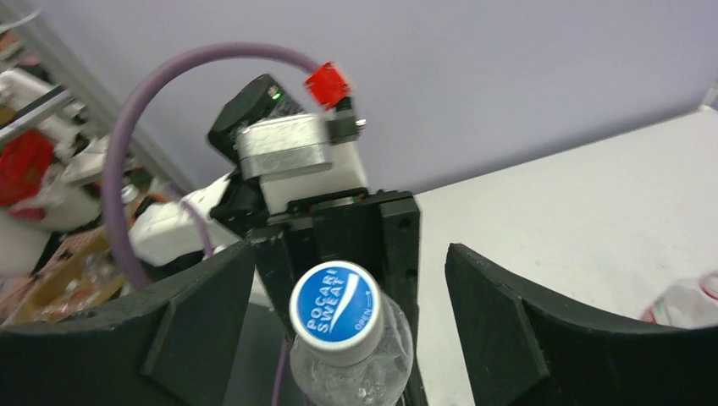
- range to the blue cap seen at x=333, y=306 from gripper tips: 4 centimetres
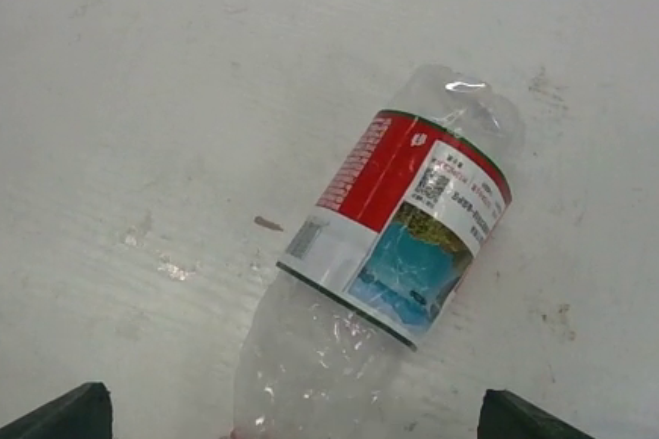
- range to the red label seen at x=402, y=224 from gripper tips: 8 centimetres
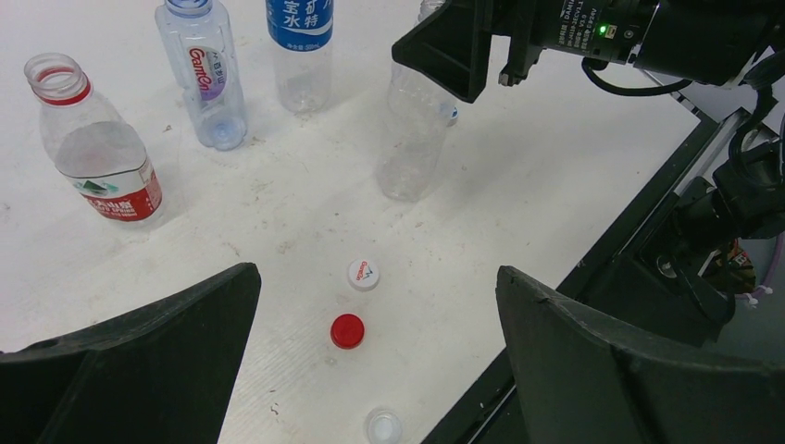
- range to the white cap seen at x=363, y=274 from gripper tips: 26 centimetres
